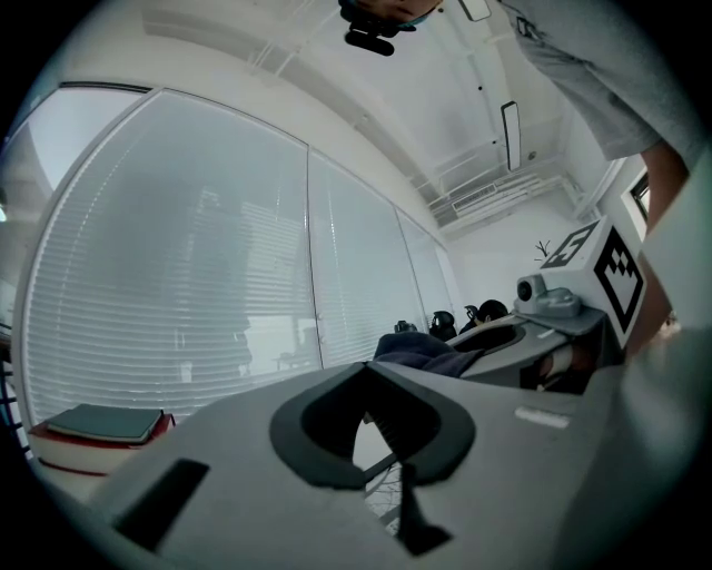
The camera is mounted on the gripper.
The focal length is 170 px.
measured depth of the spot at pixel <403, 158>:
231 centimeters
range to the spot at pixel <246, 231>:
56 centimeters
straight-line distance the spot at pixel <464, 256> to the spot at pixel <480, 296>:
85 centimeters
